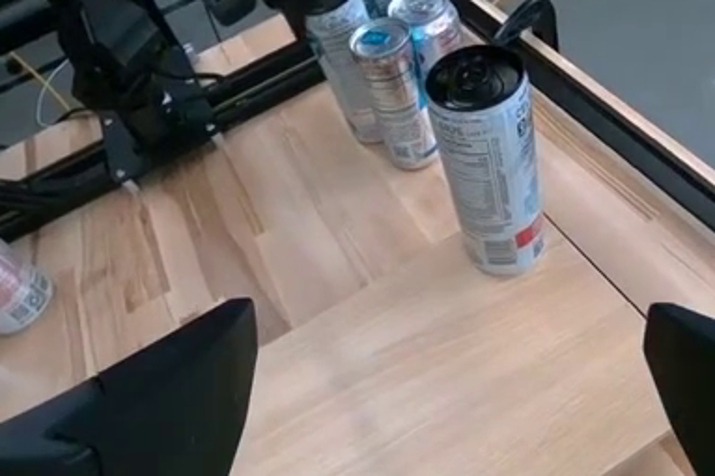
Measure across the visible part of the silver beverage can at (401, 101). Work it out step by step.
Real size ≈ 13.6 cm
Opposite edges: (373, 21), (424, 165)
Size in pixels = sqrt((424 - 373)^2 + (165 - 21)^2) = 153 px
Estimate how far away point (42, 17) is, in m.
0.896
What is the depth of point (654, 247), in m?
0.461
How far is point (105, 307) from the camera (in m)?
0.558
